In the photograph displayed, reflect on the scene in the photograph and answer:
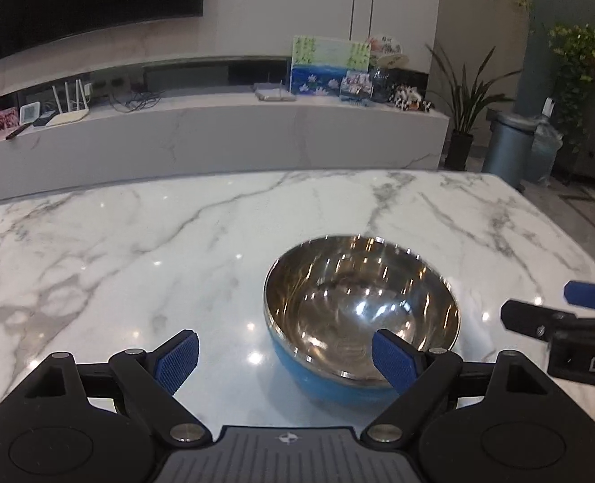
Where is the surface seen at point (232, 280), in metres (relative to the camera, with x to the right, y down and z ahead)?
(-0.061, 0.037, 0.310)

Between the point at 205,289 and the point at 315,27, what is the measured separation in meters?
1.491

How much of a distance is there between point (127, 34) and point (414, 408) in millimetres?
1649

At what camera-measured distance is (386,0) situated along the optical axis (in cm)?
131.0

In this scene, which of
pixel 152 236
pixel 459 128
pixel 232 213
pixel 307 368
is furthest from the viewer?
pixel 459 128

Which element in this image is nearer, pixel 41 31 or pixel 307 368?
pixel 307 368

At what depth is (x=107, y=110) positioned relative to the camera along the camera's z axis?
1.200 m

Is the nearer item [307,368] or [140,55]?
[307,368]

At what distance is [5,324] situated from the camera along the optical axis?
0.732ft

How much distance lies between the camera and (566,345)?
4.40 inches

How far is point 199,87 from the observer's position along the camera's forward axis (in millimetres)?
1451

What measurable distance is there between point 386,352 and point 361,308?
0.375ft

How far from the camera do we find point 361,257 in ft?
0.817

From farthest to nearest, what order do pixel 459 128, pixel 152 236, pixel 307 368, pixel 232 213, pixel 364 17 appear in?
pixel 459 128
pixel 364 17
pixel 232 213
pixel 152 236
pixel 307 368

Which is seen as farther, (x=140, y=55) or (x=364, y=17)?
(x=364, y=17)

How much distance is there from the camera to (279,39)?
1.351 meters

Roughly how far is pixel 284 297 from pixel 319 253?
4.4cm

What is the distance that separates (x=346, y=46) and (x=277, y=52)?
1.088ft

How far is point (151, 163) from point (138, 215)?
3.452 feet

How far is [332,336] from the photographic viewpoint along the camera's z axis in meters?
0.216

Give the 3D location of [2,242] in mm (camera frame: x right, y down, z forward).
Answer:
(-395, -4, 320)

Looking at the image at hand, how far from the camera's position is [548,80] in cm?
163.5

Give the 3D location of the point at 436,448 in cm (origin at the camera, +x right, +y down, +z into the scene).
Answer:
(2.7, 3.8, 5.0)
